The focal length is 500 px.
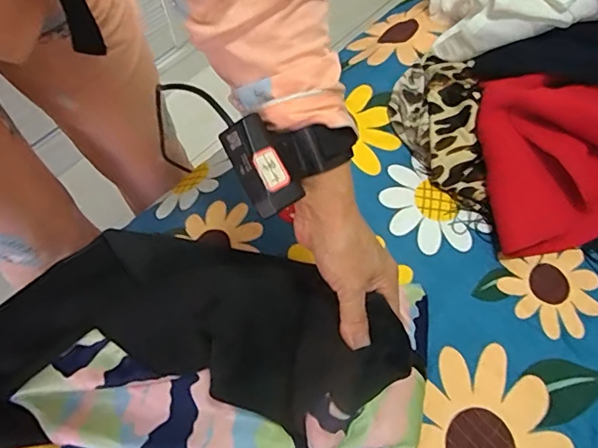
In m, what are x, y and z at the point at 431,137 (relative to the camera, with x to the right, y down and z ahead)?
(0.150, -0.098, 0.553)

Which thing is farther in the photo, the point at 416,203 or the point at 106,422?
the point at 416,203

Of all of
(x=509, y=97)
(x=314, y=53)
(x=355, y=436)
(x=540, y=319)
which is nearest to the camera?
(x=314, y=53)

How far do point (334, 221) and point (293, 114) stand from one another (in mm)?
84

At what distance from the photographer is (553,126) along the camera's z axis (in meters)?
0.520

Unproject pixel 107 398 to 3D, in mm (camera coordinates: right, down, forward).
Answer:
(-161, 148, 445)

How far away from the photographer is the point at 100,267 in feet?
1.731

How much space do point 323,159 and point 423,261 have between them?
0.692 feet

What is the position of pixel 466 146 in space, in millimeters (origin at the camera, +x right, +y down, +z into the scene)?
(187, -87, 543)

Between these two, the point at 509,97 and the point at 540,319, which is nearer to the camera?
the point at 540,319

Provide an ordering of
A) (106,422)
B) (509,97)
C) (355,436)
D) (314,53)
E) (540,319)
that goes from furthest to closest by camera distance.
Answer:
(509,97)
(540,319)
(106,422)
(355,436)
(314,53)

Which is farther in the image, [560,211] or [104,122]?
[104,122]

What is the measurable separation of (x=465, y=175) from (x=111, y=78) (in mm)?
404

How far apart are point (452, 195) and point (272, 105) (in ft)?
0.923

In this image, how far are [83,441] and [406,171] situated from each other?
16.03 inches

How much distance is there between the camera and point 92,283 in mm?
522

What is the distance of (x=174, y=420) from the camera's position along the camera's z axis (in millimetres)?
439

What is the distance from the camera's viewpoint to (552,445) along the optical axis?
1.419ft

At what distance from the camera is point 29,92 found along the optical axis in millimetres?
573

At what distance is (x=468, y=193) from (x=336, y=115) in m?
0.253

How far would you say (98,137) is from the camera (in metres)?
0.608

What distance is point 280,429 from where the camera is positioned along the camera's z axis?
0.437 m

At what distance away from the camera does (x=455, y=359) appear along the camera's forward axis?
470 millimetres
